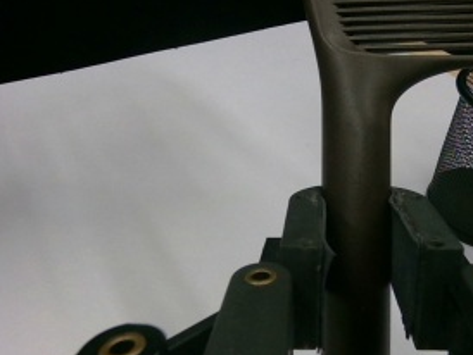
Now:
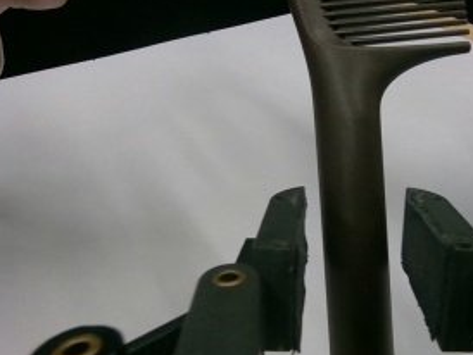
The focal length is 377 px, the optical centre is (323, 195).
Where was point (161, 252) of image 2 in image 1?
[125, 262]
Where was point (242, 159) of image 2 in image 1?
[205, 174]
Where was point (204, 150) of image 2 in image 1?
[169, 165]
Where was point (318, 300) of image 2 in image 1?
hidden
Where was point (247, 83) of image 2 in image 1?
[212, 100]
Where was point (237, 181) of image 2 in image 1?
[199, 195]
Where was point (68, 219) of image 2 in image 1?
[35, 231]
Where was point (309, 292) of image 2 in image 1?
hidden
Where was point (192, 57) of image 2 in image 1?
[159, 73]
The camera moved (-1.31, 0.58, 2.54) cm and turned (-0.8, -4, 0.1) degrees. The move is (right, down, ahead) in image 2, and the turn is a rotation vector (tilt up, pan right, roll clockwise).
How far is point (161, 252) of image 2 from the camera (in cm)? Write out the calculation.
Same point in image 1: (125, 262)
Lens distortion: small
Without the rotation = (125, 262) rotated by (0.8, 4, -0.1) degrees = (158, 255)
Disparity in x = 158 - 161 = -3 px, too small to triangulate
Depth ~ 21.4 cm
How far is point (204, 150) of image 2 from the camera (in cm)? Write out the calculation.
Same point in image 1: (169, 165)
Lens distortion: small
Without the rotation = (169, 165) rotated by (0.8, 4, -0.1) degrees = (199, 161)
Disparity in y = 161 - 150 = 11 px
Pixels from centre = 161 - 195 = -34 px
Depth = (focal length * move down - pixels from centre * move ahead) / disparity = (377 * 0.58 - (-34) * 2.54) / 11 = (218.66 - (-86.36)) / 11 = 305.02 / 11 = 27.7 cm
